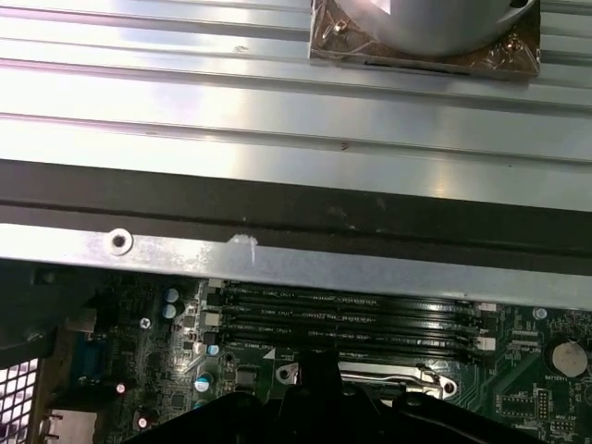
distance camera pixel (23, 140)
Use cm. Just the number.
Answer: 25
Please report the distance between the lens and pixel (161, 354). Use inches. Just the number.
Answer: 8
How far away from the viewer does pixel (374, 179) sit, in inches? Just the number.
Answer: 10
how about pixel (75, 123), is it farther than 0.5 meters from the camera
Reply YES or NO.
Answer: NO
